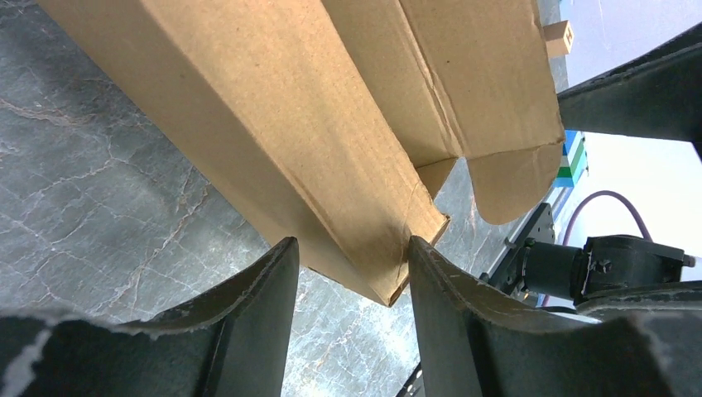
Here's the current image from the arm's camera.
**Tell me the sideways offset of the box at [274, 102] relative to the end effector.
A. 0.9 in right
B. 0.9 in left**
B

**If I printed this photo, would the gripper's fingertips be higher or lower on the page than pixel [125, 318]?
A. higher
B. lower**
A

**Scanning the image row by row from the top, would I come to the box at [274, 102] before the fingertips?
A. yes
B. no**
A

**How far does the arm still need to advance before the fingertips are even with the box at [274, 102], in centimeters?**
0.7 cm

